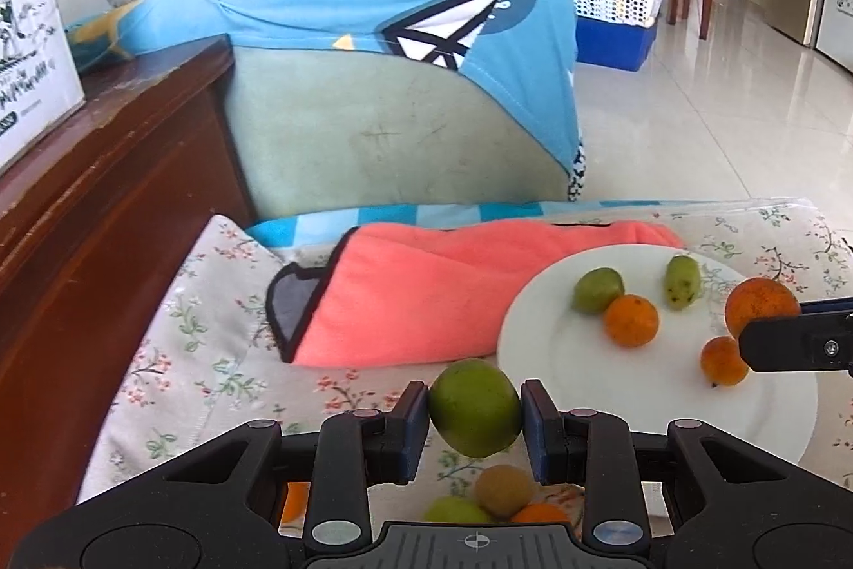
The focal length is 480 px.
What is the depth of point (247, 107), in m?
0.39
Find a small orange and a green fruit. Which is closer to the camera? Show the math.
Small orange: pixel (632, 319), depth ≈ 28.1 cm
Green fruit: pixel (475, 408), depth ≈ 13.9 cm
Compare the depths: 13.9 < 28.1
Answer: green fruit
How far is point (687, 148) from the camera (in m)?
1.18
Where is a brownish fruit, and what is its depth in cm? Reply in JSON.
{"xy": [503, 490], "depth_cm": 21.1}
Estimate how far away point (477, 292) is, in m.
0.31
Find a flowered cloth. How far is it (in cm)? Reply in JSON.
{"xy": [176, 334], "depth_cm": 28.0}
